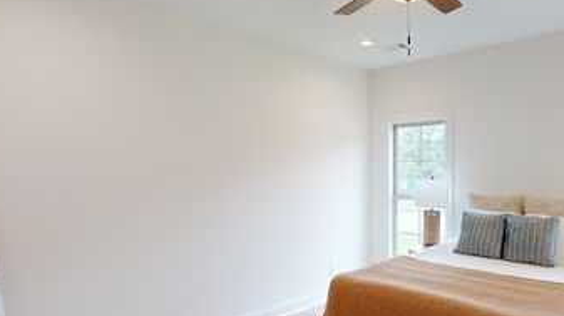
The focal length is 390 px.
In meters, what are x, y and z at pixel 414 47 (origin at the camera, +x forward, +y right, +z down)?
(3.72, 1.35, -1.11)

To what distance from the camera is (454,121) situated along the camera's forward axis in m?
3.81

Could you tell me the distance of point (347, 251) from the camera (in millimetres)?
4440

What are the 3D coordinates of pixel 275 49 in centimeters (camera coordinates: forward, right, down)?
(387, -1, -106)

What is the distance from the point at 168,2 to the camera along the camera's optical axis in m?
3.06

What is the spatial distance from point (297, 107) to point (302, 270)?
1.69 meters

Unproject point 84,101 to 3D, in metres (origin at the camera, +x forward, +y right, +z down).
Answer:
(2.89, -1.26, -0.37)

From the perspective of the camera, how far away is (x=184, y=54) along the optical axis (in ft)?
10.9

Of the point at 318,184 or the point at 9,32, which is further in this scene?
the point at 318,184

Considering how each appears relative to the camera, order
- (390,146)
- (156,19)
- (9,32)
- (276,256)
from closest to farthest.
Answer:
1. (9,32)
2. (156,19)
3. (276,256)
4. (390,146)

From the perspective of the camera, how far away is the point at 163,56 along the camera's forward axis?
321 cm

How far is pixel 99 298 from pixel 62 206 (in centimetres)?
68

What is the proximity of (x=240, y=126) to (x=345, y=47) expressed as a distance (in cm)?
130

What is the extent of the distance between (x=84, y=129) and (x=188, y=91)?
800 millimetres

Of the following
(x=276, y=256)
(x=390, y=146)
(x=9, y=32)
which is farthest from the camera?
(x=390, y=146)

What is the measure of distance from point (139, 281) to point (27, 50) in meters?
1.68

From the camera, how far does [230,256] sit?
353cm

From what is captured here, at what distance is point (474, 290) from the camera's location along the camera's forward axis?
2.03 metres

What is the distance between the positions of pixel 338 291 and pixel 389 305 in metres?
0.38

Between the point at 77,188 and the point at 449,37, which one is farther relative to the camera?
the point at 449,37

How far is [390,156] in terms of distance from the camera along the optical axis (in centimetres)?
451

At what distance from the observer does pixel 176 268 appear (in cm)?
323
